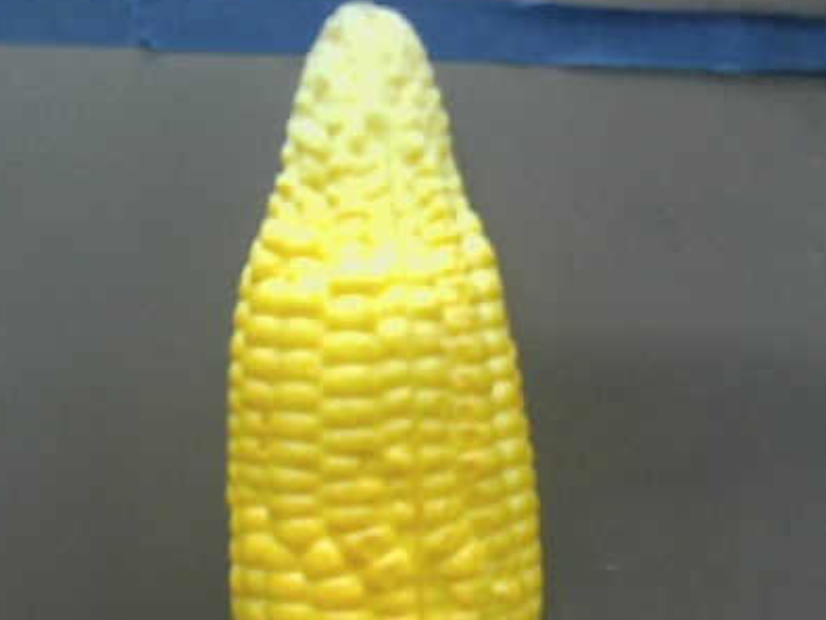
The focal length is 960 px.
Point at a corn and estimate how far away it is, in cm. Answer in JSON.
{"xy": [382, 502], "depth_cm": 12.6}
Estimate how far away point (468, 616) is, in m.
0.129
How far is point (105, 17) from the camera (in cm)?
16.3
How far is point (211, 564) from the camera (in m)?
0.179
